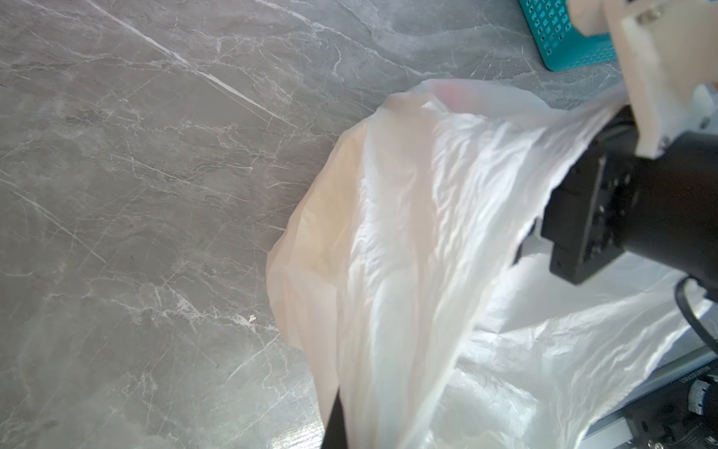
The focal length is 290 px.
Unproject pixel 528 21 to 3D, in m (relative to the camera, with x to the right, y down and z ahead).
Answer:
(0.238, -0.267, 0.395)

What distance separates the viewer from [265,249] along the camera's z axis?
0.31m

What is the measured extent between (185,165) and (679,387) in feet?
1.99

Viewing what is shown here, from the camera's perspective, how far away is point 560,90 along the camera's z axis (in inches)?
15.22

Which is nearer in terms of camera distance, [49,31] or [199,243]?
[199,243]

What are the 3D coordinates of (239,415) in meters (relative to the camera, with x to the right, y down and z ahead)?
(-0.114, 0.172, 0.281)

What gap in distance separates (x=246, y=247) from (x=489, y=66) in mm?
379

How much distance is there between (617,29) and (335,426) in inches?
6.55

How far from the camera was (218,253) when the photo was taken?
0.30 meters

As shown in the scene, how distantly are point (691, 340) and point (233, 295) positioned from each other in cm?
53.6

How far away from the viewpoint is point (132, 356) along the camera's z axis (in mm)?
279

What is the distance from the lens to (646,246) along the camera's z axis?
128 mm

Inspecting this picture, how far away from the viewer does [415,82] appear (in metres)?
0.36

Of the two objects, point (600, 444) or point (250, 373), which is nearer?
point (250, 373)

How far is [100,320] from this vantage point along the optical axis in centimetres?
28.2

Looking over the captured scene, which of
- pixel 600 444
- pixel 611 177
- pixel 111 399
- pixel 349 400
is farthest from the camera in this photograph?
pixel 600 444

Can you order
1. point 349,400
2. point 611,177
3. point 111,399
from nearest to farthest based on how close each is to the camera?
point 349,400 → point 611,177 → point 111,399

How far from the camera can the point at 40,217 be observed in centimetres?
29.1

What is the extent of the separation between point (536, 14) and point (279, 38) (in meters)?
0.34

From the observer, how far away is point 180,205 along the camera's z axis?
30.8 centimetres

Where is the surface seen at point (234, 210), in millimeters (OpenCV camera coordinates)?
(-136, -15, 313)

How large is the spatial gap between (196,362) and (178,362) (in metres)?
0.02

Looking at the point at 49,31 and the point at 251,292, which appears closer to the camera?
the point at 251,292
